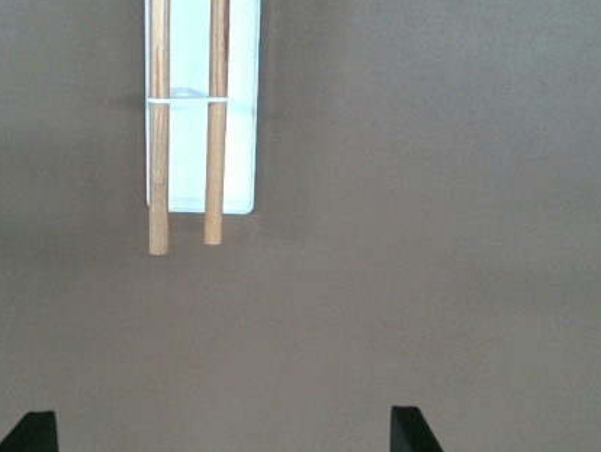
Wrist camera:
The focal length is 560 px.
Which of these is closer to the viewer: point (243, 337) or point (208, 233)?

point (208, 233)

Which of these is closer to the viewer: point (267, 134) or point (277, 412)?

point (267, 134)

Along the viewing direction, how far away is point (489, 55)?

~0.537 meters

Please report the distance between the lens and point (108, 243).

~0.559 meters

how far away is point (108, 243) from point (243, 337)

~0.172 meters

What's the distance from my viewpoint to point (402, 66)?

~0.534 meters

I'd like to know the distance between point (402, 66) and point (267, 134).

~0.143 meters

